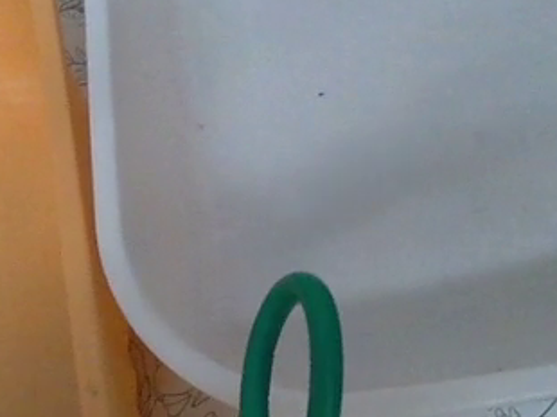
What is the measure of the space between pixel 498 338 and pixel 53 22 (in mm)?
138

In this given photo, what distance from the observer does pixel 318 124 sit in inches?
8.70

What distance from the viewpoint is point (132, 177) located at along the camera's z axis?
0.156 m

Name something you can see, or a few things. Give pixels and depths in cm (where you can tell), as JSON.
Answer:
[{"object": "white bin", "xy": [451, 97], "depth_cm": 21.9}, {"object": "green cable", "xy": [291, 367]}]

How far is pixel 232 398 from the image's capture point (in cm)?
12.3

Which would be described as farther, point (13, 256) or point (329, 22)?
point (329, 22)

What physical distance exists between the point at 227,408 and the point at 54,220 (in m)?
0.081

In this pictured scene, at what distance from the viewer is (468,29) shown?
0.229m

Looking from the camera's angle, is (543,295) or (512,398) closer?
(512,398)

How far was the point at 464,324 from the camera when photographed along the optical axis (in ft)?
0.616

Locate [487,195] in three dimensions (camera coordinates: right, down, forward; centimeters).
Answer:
(6.1, -0.4, 20.3)

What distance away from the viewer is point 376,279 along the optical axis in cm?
19.6

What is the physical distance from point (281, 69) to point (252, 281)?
0.241 ft

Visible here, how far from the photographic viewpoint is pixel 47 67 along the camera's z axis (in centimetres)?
16.3

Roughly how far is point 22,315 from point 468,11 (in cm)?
16.9

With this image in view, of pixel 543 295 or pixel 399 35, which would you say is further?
pixel 399 35

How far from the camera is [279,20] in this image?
0.789 ft

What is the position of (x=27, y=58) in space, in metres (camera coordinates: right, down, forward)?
(-0.081, -0.048, 0.229)
